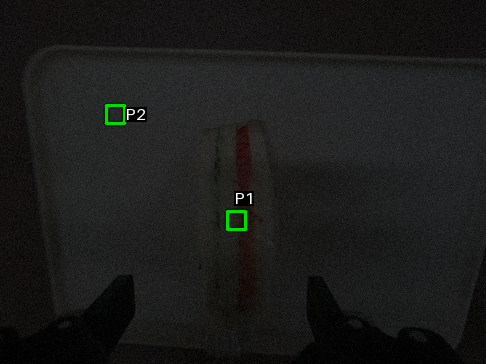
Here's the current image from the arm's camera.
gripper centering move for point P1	right by 7mm and up by 26mm
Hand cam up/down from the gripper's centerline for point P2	up
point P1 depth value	189mm
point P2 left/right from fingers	left by 95mm
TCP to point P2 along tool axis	97mm
